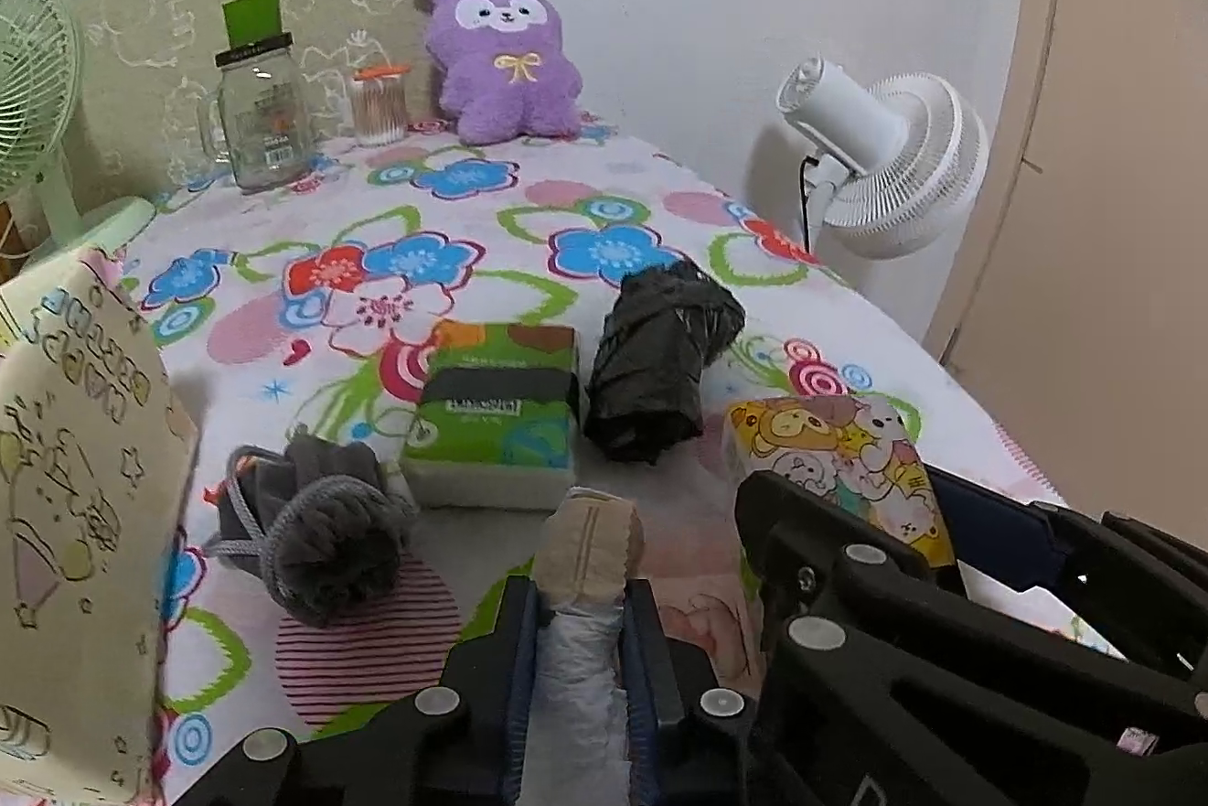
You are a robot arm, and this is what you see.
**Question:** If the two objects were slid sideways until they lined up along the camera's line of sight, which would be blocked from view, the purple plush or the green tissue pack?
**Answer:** The purple plush

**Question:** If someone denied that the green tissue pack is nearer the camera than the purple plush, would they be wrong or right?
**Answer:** Wrong

